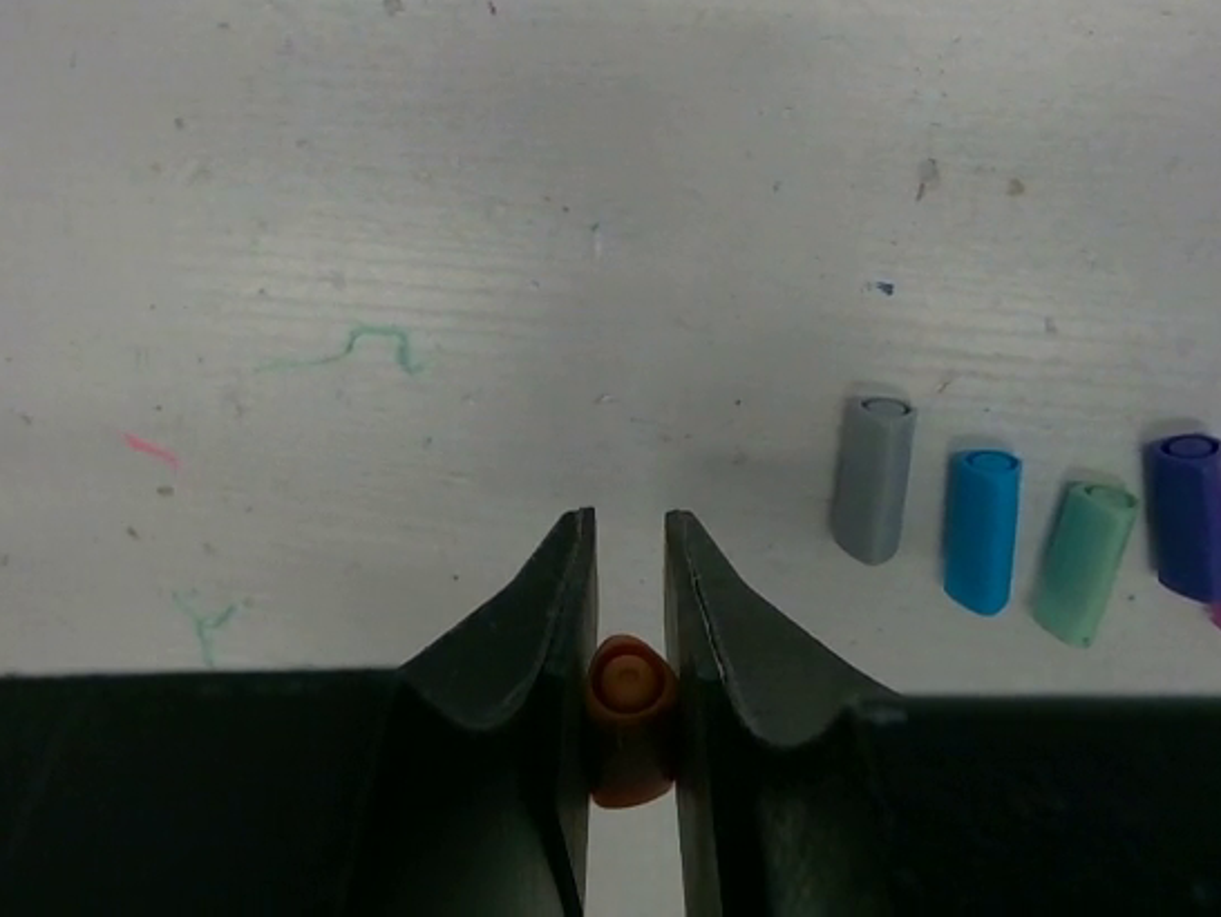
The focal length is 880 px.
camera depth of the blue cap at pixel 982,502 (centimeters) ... 16.4
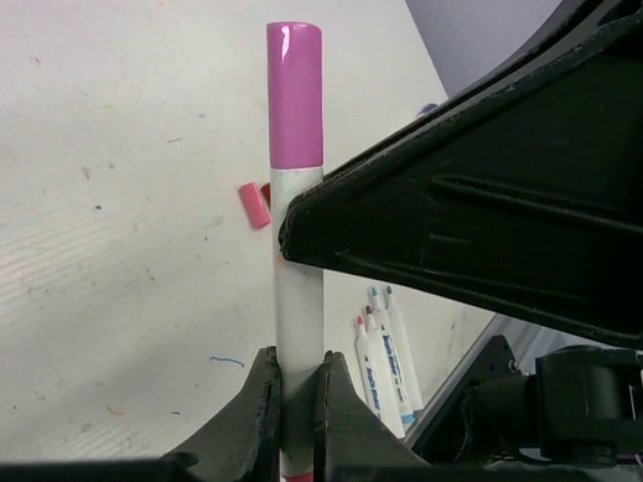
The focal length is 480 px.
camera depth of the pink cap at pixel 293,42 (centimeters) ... 9.9
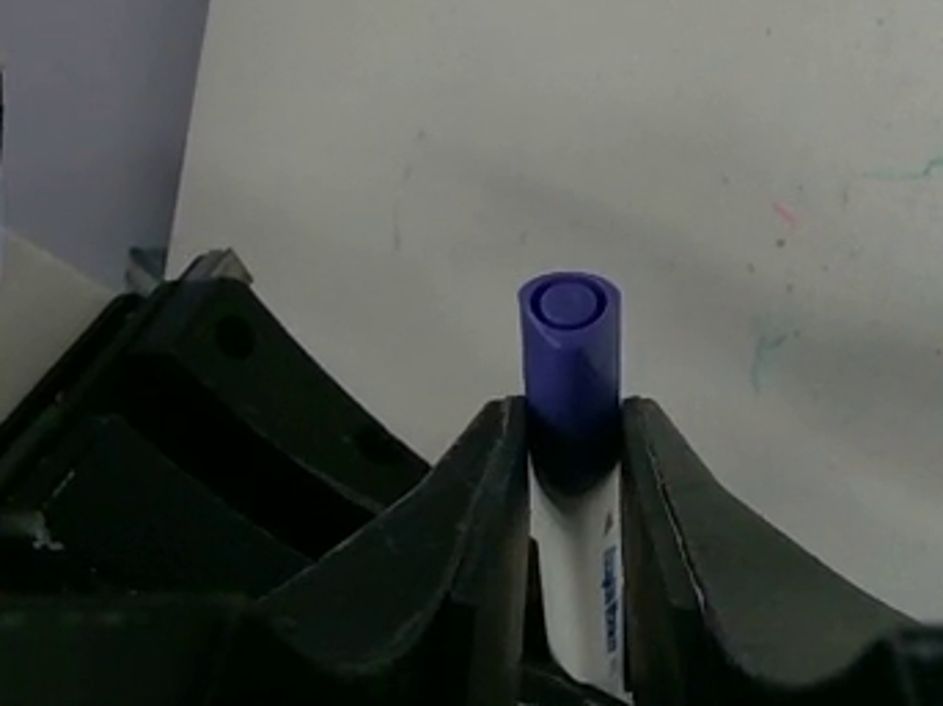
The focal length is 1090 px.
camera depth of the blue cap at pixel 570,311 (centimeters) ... 12.6
